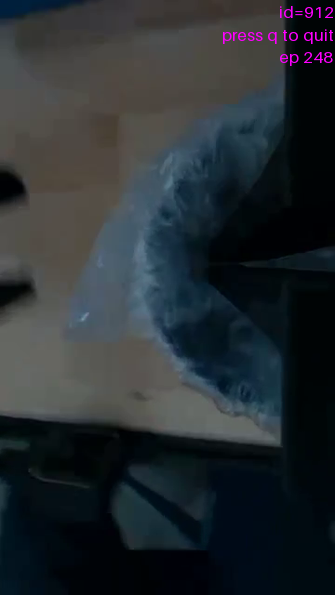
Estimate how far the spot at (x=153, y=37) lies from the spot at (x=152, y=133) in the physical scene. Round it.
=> around 0.05 m
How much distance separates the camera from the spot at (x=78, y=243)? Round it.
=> around 0.19 m
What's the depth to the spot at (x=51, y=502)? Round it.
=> around 0.16 m
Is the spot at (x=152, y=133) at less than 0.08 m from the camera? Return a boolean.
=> false
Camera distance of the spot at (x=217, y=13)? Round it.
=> around 0.16 m
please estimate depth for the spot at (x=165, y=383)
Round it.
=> around 0.19 m
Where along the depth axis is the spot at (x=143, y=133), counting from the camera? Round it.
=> around 0.18 m
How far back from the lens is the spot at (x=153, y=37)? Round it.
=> around 0.17 m
